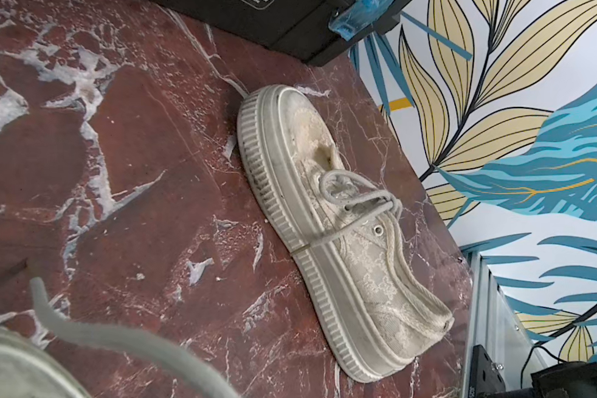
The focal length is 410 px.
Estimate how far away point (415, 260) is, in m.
0.530
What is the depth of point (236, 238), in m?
0.306
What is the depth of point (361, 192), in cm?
34.4
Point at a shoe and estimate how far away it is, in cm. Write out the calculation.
Position in the image: (331, 214)
Edges: (271, 86), (409, 362)
Size in the image = sqrt((409 - 271)**2 + (362 - 86)**2) = 309 px
Actual size ~ 23.5 cm
Depth = focal length * actual size / size in the image = 410 * 23.5 / 309 = 31.2 cm
